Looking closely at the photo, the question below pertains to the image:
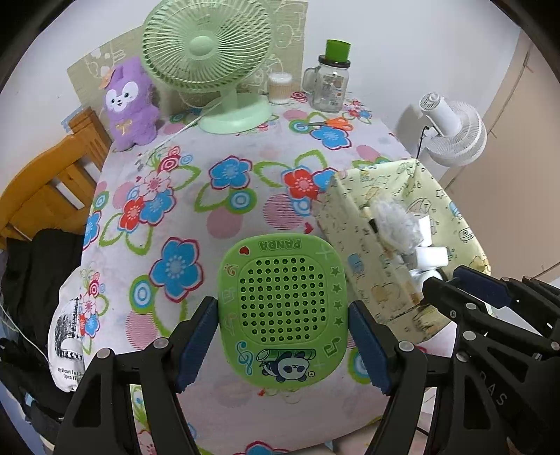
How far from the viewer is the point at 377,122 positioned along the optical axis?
0.445 metres

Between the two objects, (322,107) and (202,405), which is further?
(322,107)

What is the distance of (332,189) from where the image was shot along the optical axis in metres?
0.231

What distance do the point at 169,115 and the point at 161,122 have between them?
0.110 feet

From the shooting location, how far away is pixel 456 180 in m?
0.971

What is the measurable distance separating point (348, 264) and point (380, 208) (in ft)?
0.295

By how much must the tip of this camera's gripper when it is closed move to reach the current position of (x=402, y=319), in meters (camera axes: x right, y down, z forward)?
(0.112, 0.035, 0.038)

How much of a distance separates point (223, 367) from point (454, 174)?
1.488 m

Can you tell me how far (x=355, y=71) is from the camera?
0.464 meters

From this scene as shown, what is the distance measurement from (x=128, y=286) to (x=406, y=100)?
0.985 m

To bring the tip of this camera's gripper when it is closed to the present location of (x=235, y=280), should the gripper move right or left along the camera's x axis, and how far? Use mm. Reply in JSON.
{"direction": "left", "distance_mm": 26}

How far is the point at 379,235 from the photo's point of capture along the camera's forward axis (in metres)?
0.242

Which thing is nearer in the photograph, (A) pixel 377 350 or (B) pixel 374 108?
(A) pixel 377 350

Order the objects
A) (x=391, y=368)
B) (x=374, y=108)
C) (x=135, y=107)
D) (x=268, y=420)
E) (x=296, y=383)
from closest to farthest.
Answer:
(x=391, y=368)
(x=296, y=383)
(x=268, y=420)
(x=135, y=107)
(x=374, y=108)

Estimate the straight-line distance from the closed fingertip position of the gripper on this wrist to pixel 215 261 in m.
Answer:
0.175

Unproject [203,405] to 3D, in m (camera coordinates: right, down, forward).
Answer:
(-0.098, 0.200, 0.198)

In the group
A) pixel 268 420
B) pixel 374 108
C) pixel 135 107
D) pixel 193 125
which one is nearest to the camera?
pixel 268 420

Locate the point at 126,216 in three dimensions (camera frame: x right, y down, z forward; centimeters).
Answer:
(-28.0, -5.1, 31.0)

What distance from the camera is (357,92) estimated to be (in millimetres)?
538

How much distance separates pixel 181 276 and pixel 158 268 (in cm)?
4.2

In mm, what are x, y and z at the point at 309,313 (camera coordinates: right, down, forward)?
(15, 37, 113)

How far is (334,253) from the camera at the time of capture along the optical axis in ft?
0.394

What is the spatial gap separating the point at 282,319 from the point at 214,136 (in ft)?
1.369

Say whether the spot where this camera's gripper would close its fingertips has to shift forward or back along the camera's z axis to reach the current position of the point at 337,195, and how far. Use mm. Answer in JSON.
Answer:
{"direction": "forward", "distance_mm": 91}

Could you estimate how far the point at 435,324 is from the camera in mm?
157

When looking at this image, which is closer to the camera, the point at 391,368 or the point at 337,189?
the point at 391,368

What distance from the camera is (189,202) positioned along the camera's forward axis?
12.67 inches
